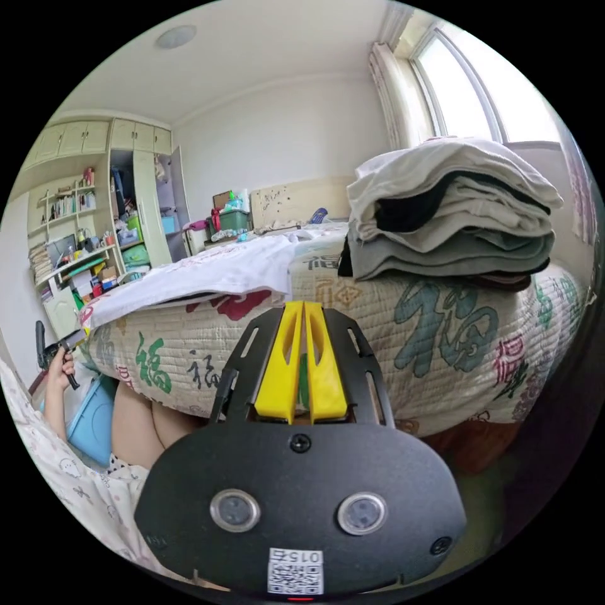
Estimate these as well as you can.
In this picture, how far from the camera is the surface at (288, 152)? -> 2.44 metres
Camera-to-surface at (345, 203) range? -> 2.65 metres
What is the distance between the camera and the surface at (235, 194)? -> 2.78 metres
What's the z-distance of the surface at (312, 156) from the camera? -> 2.45 metres
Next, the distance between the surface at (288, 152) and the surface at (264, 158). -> 0.45 metres
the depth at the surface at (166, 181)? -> 2.57 metres
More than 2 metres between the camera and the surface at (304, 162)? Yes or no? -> yes
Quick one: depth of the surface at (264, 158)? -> 2.52 metres
